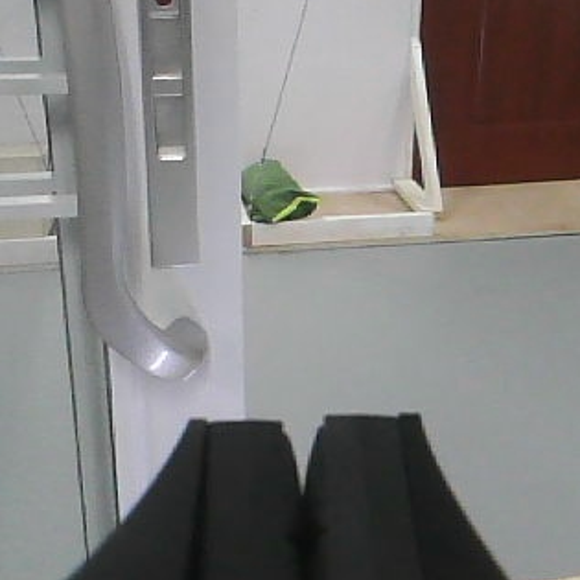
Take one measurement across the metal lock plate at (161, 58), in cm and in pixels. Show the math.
Physical size ≈ 2.4 cm
Edges: (142, 59), (189, 57)
Size in pixels = √((189 − 142)² + (59 − 57)²) = 47 px
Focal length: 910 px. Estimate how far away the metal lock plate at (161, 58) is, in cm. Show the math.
Depth = focal length × physical size ÷ size in pixels = 910 × 2.4 ÷ 47 = 46.5 cm
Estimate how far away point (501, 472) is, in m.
1.712
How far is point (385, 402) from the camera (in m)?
1.973
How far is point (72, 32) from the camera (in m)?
0.402
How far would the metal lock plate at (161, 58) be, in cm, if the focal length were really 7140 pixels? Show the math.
Depth = focal length × physical size ÷ size in pixels = 7140 × 2.4 ÷ 47 = 364.6 cm
